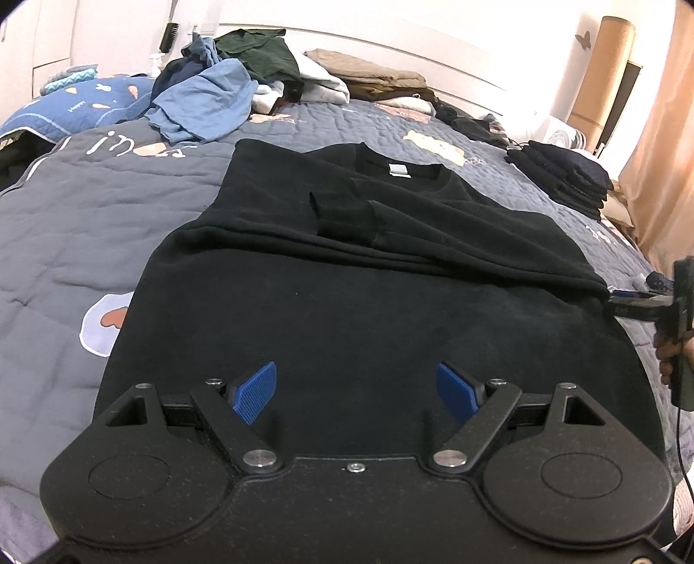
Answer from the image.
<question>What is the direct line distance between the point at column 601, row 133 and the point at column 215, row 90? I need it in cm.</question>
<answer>About 209.9 cm apart.</answer>
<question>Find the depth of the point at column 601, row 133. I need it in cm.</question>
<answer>Roughly 142.1 cm from the viewpoint.</answer>
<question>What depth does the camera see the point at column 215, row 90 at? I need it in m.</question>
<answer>Roughly 0.562 m.</answer>
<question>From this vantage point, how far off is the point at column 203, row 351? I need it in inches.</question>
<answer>Maybe 7.5 in.</answer>
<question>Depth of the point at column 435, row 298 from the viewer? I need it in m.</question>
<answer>Estimated at 0.296 m.</answer>
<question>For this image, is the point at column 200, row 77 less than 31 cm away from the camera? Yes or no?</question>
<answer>No</answer>
